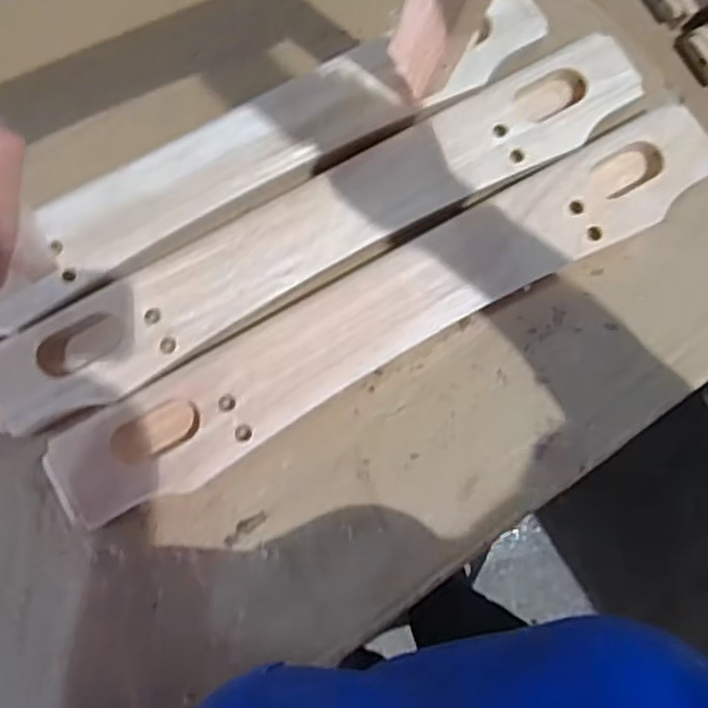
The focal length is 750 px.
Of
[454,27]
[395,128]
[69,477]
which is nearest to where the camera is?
[454,27]

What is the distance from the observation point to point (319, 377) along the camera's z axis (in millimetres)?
490

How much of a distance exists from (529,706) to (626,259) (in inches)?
14.11

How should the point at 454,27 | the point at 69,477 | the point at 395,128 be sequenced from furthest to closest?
the point at 395,128 → the point at 69,477 → the point at 454,27

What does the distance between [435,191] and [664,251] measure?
17.7cm

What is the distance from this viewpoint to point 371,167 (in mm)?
510

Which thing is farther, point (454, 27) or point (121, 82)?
point (121, 82)

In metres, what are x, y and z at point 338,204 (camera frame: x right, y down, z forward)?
(-0.010, -0.101, 0.504)

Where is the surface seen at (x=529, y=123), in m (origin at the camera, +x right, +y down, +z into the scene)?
(0.124, -0.162, 0.516)

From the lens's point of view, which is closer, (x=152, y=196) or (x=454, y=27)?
(x=454, y=27)

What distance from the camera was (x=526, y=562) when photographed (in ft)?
4.120

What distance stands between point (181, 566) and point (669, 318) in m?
0.372

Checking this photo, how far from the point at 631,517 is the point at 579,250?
34.98 inches

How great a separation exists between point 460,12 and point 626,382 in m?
0.268

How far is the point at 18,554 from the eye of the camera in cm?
48.6

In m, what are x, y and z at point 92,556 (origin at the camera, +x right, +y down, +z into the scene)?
(-0.164, 0.127, 0.486)

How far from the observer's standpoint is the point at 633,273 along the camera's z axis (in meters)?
0.532

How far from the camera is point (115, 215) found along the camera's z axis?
0.494 m

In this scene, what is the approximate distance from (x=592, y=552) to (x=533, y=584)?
0.115 m

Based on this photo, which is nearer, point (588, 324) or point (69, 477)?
point (69, 477)

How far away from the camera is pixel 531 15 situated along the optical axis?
53.2 cm

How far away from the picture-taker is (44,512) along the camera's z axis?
1.607 feet

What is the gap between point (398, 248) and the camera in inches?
19.81
